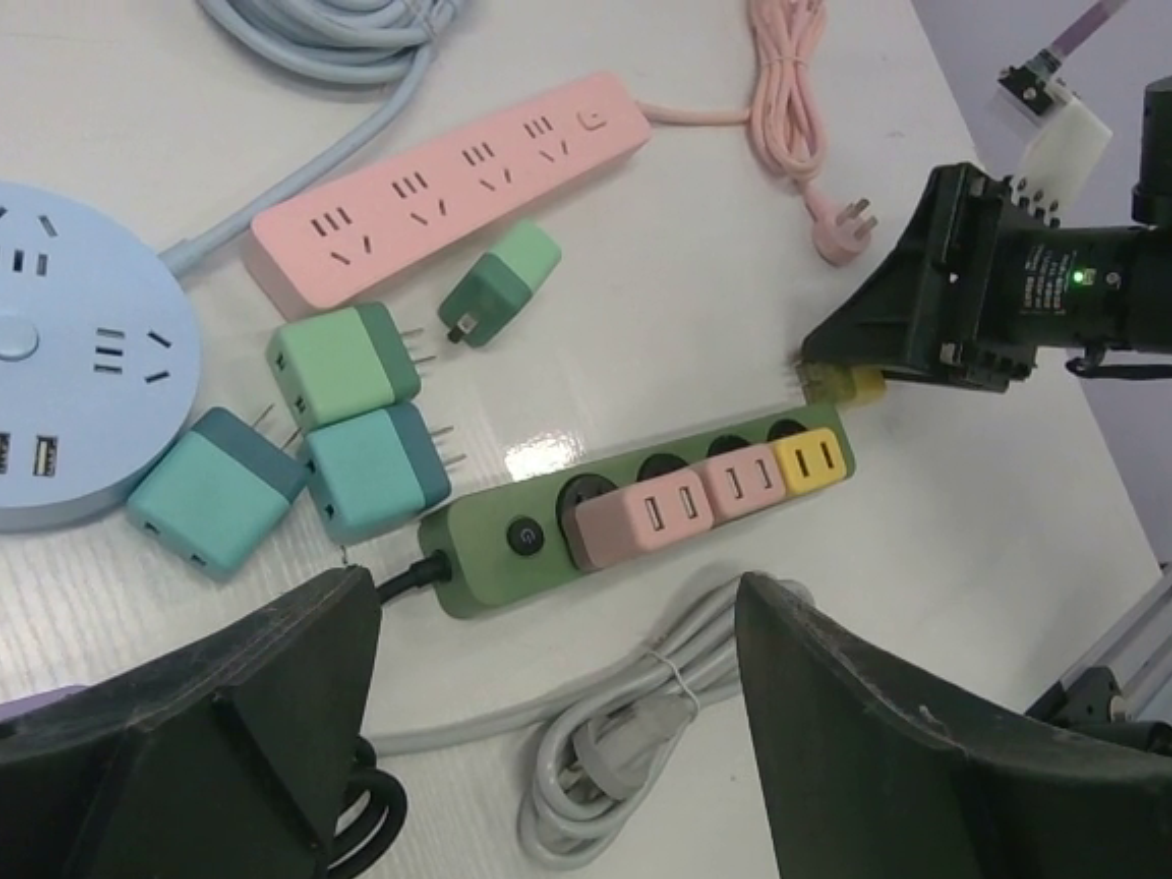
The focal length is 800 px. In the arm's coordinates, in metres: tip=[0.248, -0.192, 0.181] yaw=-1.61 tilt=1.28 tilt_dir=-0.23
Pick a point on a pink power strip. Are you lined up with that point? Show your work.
Pink power strip: at (332, 243)
Spot straight below the gripper: (317, 671)
Gap right in the image: about -0.020 m
Gap up in the image: about 0.159 m
Image right, in the arm's axes = (cos(yaw), sin(yaw)) = (cos(-1.61), sin(-1.61)) = (-0.039, -0.999)
Image up, in the arm's axes = (-sin(yaw), cos(yaw)) = (0.999, -0.039)
Move = gap right * image right + gap up * image up = -0.020 * (-0.039, -0.999) + 0.159 * (0.999, -0.039) = (0.160, 0.014) m
Target = tip + move = (0.248, -0.192) + (0.160, 0.014) = (0.408, -0.178) m
Length of the move = sqrt(0.160^2 + 0.014^2) = 0.161 m
Lined up (within 0.02 m)? 0.161 >= 0.02, so no
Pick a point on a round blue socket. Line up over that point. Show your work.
Round blue socket: at (11, 336)
Spot straight below the gripper: (317, 671)
Gap right in the image: about -0.111 m
Gap up in the image: about 0.089 m
Image right, in the arm's axes = (cos(yaw), sin(yaw)) = (cos(-1.61), sin(-1.61)) = (-0.039, -0.999)
Image up, in the arm's axes = (-sin(yaw), cos(yaw)) = (0.999, -0.039)
Move = gap right * image right + gap up * image up = -0.111 * (-0.039, -0.999) + 0.089 * (0.999, -0.039) = (0.093, 0.107) m
Target = tip + move = (0.248, -0.192) + (0.093, 0.107) = (0.341, -0.085) m
Length of the move = sqrt(0.093^2 + 0.107^2) = 0.142 m
Lined up already (within 0.02 m)? 0.142 >= 0.02, so no
